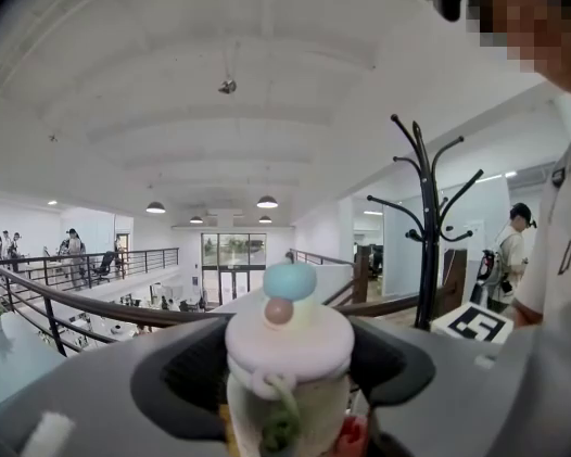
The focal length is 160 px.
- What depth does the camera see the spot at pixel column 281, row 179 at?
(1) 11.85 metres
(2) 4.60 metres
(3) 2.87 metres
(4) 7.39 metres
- 2
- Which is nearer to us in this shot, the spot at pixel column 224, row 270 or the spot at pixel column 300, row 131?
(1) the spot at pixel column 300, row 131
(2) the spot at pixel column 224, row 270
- 1
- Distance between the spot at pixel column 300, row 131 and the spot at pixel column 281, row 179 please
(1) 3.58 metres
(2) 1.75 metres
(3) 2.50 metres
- 2
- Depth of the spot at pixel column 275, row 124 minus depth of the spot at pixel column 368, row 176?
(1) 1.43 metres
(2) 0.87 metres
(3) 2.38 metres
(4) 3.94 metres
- 2
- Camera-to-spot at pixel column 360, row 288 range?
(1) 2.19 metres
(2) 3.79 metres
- 1
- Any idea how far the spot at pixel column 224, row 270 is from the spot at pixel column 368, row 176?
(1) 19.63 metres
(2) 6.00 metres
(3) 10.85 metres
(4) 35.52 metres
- 2
